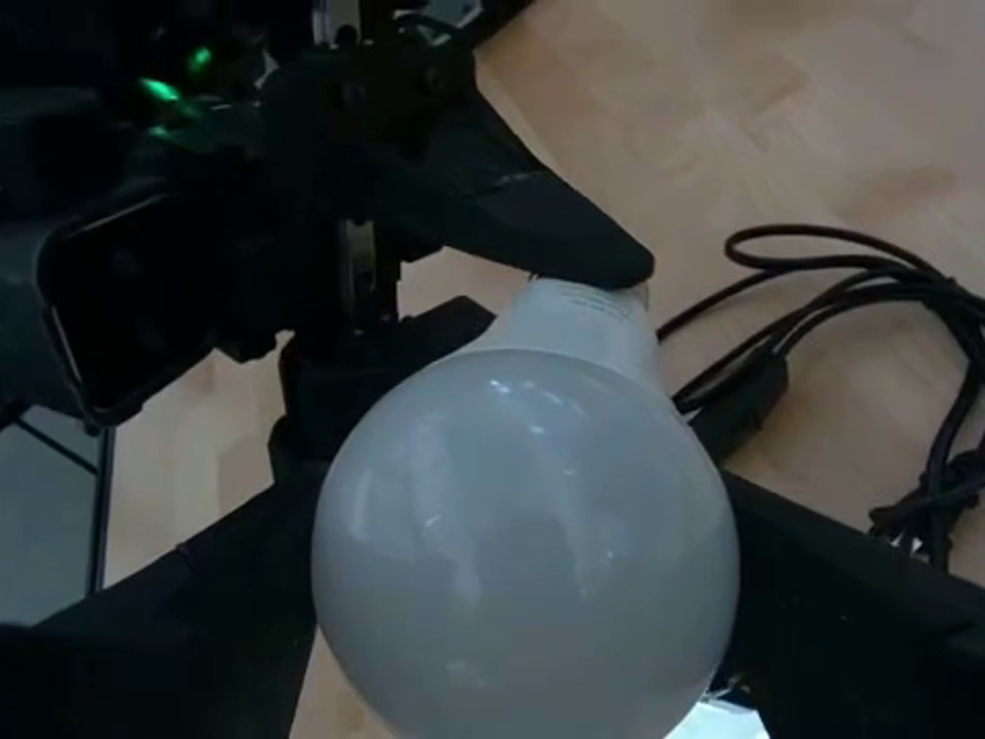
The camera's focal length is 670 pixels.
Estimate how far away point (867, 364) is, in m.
0.26
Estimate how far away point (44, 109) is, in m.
0.13
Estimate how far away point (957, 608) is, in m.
0.06
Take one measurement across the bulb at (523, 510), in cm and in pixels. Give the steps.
Physical size ≈ 5.0 cm
Edge pixels: (319, 510), (729, 510)
Size in pixels = 729 − 319 = 410 px
